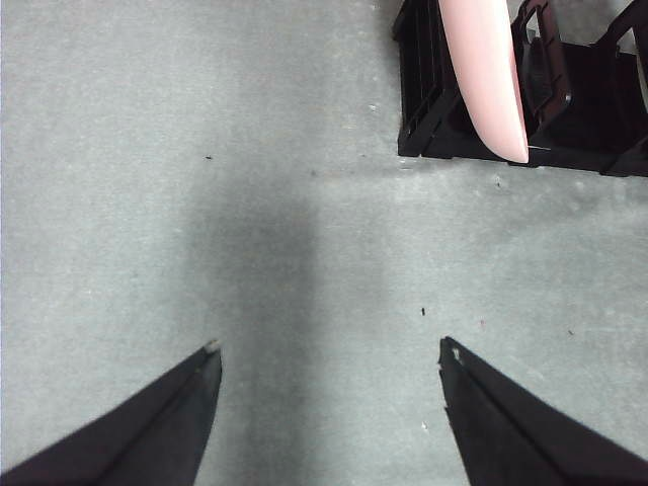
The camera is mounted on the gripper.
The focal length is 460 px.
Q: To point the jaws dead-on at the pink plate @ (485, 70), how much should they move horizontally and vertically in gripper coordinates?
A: right by 7.2 centimetres, then up by 7.1 centimetres
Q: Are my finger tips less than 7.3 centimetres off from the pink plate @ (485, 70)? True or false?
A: false
